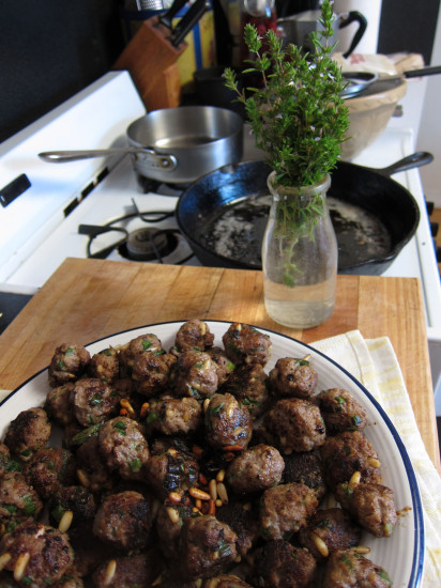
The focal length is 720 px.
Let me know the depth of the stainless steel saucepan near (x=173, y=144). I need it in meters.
About 1.065 meters

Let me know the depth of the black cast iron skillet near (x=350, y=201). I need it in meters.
About 0.886 meters

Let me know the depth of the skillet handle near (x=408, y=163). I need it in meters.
About 0.861 meters

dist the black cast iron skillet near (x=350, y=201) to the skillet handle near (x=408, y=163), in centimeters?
About 8.1 centimeters

